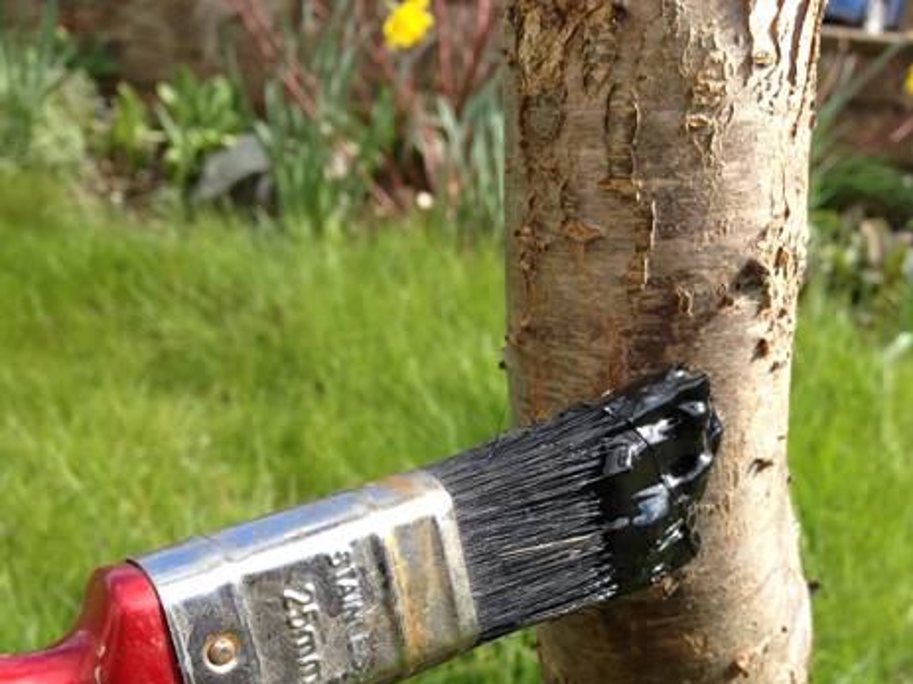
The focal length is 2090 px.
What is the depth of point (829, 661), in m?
1.442
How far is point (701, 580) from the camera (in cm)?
106.0
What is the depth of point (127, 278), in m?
2.020
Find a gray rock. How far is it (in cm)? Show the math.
Pixel: (235, 174)
Endpoints: (194, 196), (267, 158)
Apparent size = sqrt((267 - 194)^2 + (196 - 158)^2) = 82 px
Actual size ≈ 10.2 cm
Depth = focal length * actual size / apparent size = 2090 * 10.2 / 82 = 260.0 cm
